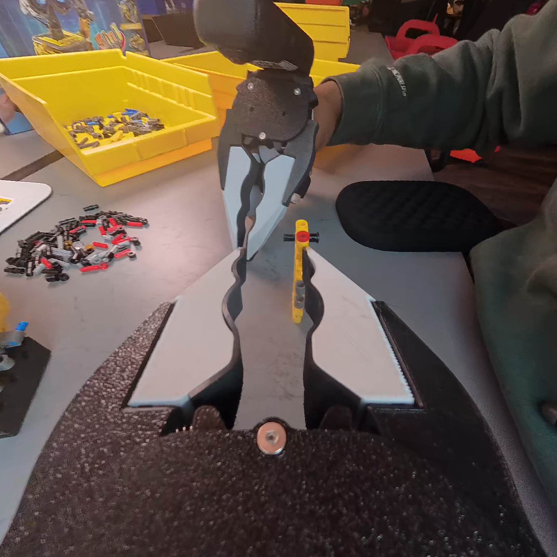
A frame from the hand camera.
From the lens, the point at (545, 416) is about fifteen centimetres away.
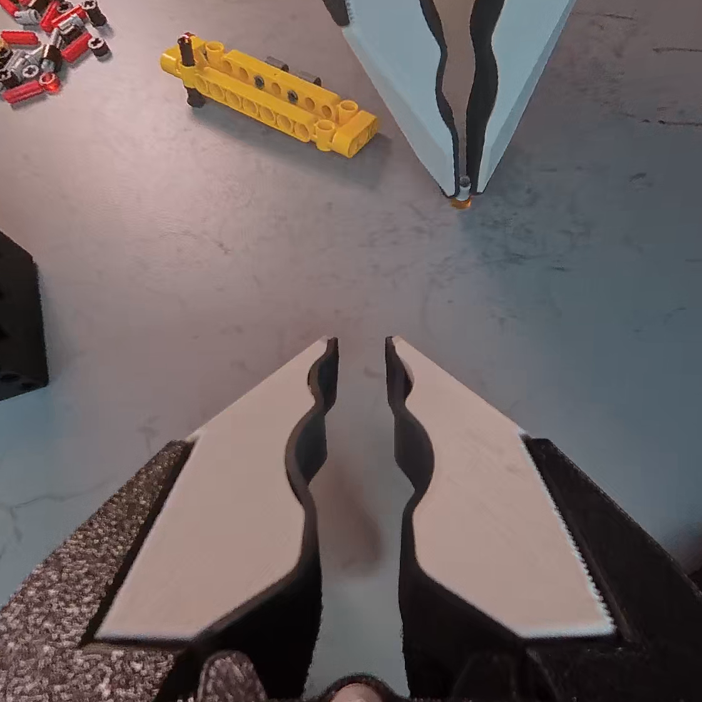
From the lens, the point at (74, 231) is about twenty-one centimetres away.
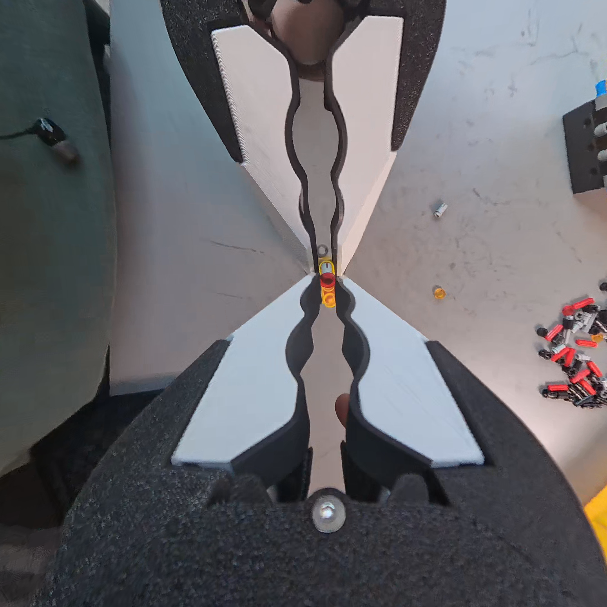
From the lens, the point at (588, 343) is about twenty-four centimetres away.
